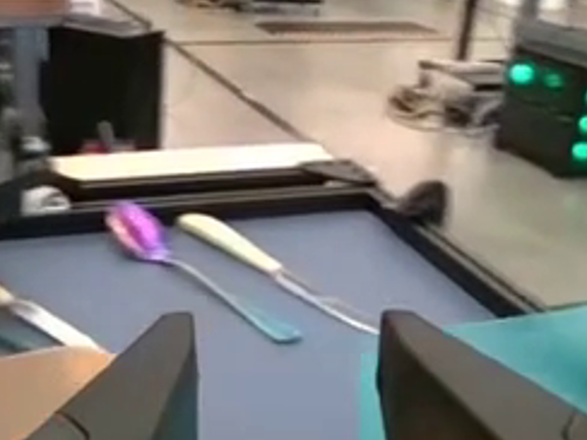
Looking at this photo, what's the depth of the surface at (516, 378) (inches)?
3.3

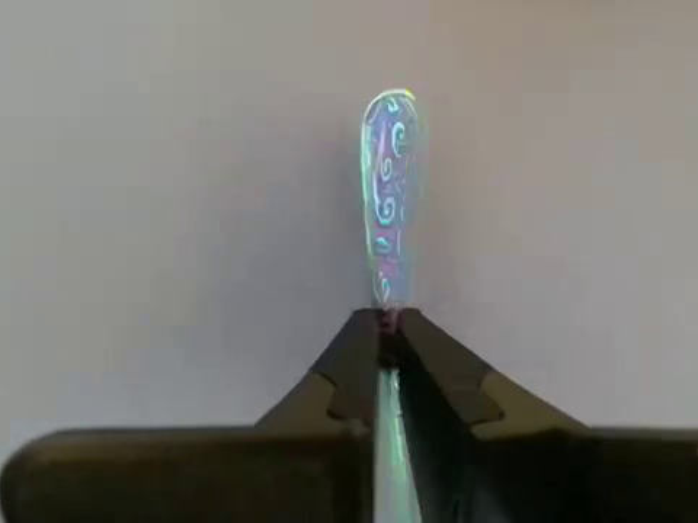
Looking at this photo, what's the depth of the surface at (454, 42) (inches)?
5.1

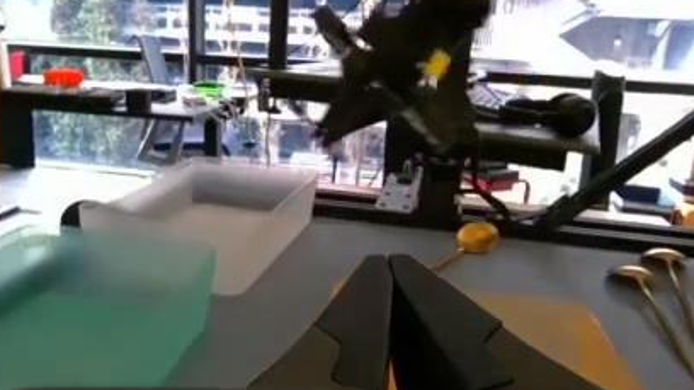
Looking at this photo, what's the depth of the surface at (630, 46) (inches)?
124.2

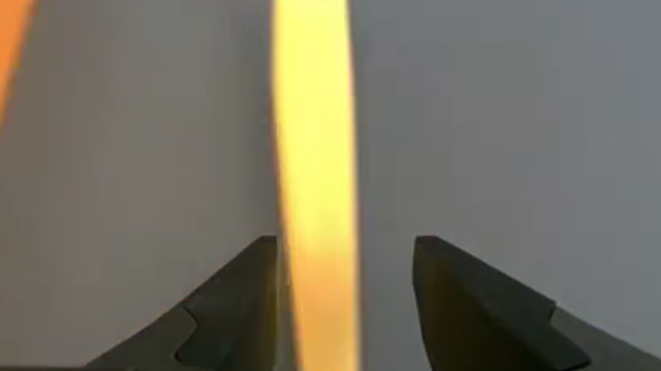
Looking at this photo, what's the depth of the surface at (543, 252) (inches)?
5.4

